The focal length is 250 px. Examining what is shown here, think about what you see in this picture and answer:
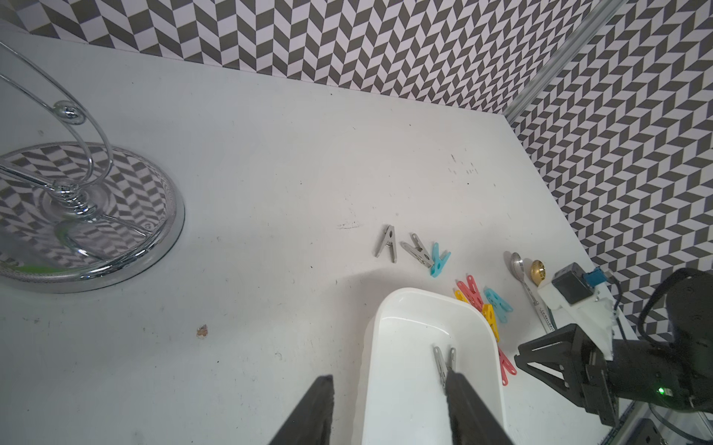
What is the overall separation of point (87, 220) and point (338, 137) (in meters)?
0.34

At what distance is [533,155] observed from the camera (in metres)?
0.78

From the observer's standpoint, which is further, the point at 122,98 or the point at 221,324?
the point at 122,98

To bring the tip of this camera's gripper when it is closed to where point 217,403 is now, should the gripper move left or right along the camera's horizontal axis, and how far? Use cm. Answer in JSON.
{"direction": "left", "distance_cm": 15.0}

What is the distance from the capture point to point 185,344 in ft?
0.80

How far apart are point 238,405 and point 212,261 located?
14.2 cm

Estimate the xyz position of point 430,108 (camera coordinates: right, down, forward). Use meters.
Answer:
(0.139, -0.309, 0.636)

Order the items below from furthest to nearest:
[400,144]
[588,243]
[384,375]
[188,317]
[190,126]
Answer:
[588,243], [400,144], [190,126], [384,375], [188,317]

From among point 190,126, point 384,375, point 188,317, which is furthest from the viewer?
point 190,126

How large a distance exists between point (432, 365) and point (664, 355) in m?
0.23

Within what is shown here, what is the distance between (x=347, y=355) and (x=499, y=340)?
9.63 inches

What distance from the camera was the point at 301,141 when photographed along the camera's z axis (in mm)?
414

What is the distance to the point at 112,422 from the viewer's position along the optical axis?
0.20 meters

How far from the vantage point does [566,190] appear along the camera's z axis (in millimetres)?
729

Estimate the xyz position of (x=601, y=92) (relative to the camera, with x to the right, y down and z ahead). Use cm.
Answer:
(55.5, -34.3, 62.0)

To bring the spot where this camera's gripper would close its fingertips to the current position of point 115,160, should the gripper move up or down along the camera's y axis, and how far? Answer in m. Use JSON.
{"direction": "up", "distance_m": 0.128}

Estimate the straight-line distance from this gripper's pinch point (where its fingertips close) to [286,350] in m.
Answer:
0.22

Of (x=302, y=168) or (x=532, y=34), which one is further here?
(x=532, y=34)

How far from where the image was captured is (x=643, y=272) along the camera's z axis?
0.62m

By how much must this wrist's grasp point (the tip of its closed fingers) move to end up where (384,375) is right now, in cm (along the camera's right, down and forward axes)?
(0.9, 10.7, 21.0)

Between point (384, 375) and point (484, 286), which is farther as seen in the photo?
point (484, 286)

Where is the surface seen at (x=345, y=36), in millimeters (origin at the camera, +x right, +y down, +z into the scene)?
(-55, -336, 443)

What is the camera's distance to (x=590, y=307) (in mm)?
262

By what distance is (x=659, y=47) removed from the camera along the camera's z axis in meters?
0.53

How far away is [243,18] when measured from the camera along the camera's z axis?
1.222 feet

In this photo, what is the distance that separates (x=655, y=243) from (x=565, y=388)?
22.08 inches

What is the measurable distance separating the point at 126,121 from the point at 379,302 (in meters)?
0.39
